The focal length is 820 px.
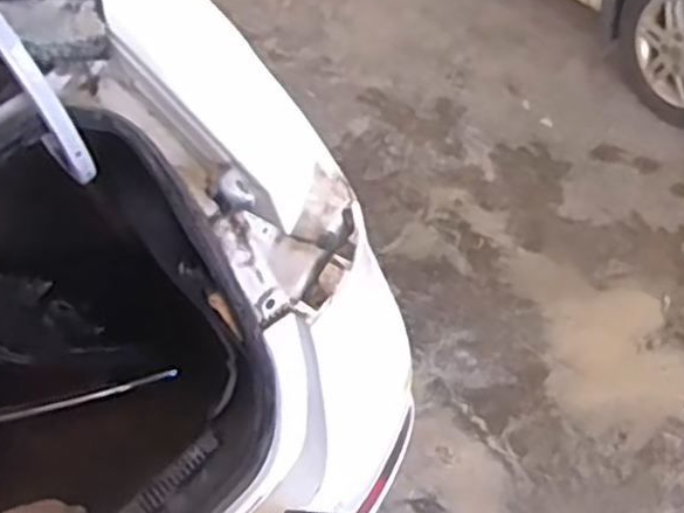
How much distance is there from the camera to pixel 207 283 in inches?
40.41

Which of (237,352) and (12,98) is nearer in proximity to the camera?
(12,98)

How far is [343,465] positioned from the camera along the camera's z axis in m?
1.20

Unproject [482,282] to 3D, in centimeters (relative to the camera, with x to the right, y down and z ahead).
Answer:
(41.7, 7.9, 237.8)

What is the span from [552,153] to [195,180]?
2.06 metres

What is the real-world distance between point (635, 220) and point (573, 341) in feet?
1.93

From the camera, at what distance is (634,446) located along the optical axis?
1934 millimetres

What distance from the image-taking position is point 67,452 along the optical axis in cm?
131.5

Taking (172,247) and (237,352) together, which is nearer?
(172,247)

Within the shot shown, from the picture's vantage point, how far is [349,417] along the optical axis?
1185mm

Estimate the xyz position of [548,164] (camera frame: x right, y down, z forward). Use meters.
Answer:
(0.714, -0.312, 2.779)

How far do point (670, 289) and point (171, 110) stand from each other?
1751mm

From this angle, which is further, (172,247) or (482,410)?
(482,410)

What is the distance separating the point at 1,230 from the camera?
1579mm

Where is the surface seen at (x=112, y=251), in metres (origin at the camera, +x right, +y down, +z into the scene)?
(-0.394, -0.003, 1.490)

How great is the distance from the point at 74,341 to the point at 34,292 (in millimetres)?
98

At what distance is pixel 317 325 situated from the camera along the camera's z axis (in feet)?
3.59

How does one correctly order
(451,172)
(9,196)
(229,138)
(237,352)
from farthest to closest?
(451,172) → (9,196) → (237,352) → (229,138)

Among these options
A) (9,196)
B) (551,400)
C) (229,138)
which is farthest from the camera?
(551,400)

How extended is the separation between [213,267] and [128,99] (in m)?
0.24

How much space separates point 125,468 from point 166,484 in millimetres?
201

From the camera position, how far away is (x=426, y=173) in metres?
2.78

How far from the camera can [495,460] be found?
195.9 centimetres
